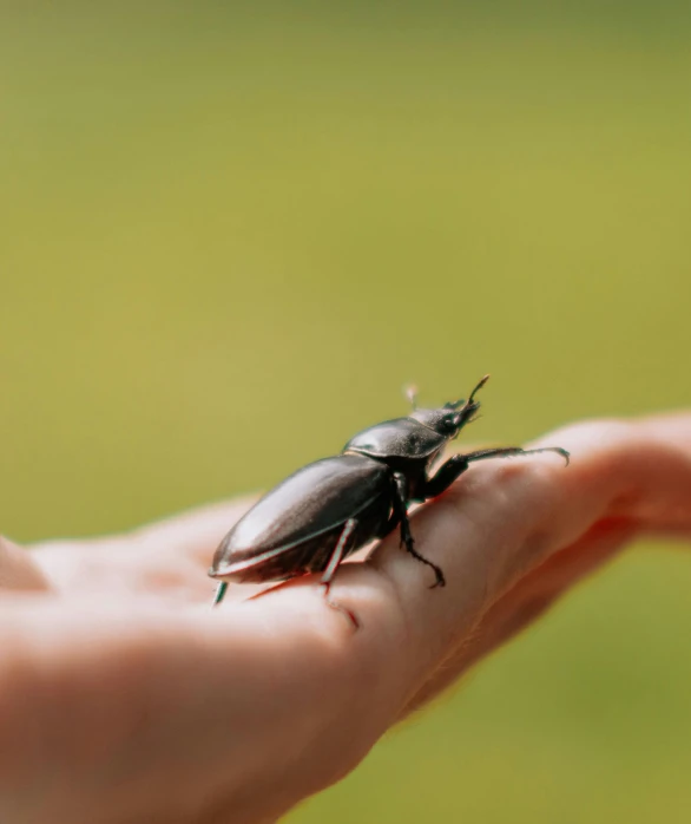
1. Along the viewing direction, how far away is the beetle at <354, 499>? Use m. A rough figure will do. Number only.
0.14
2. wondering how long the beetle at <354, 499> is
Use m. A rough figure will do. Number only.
0.04
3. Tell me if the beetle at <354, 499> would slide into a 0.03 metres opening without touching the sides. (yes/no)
Yes.
